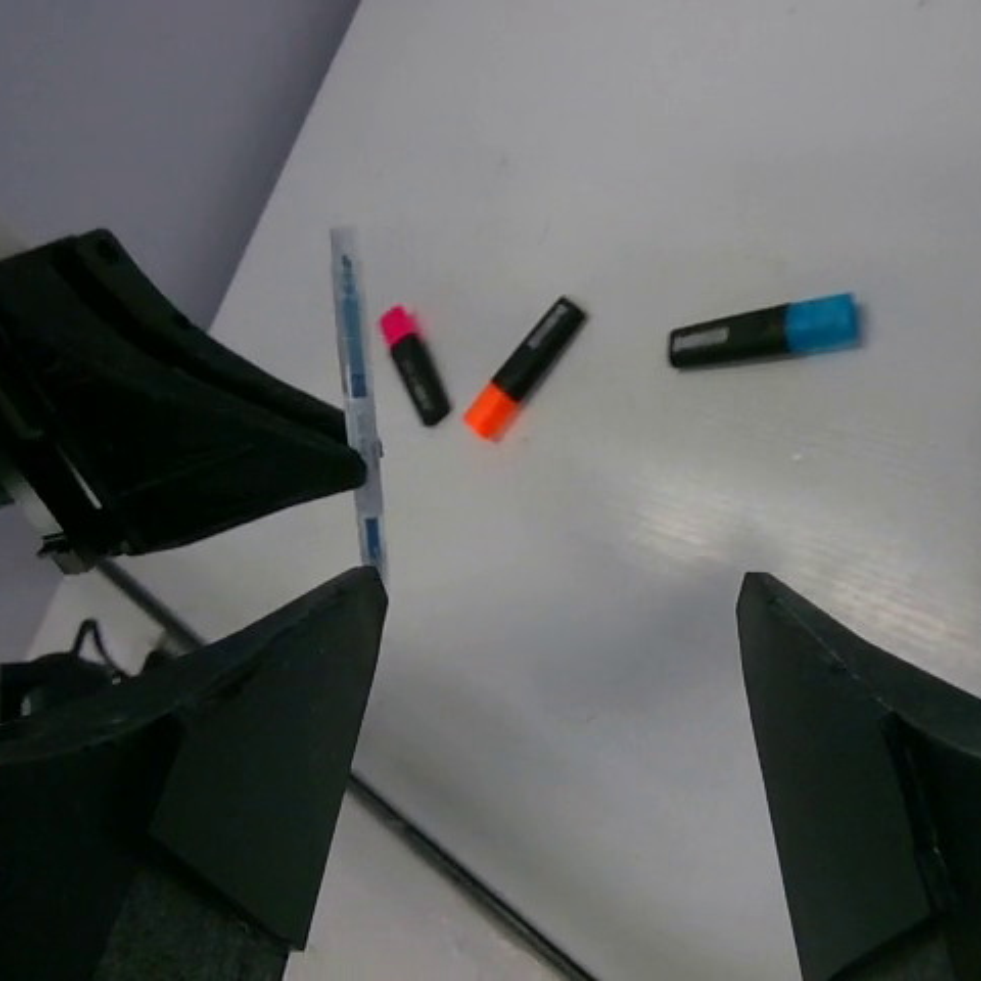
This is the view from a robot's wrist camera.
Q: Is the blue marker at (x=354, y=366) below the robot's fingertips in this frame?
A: No.
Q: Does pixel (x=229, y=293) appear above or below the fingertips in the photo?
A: In the photo, pixel (x=229, y=293) is above the fingertips.
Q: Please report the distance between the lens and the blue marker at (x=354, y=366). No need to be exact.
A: Its depth is about 10 inches.
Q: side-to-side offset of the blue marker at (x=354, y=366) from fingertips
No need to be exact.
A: For the blue marker at (x=354, y=366): 3 inches left.
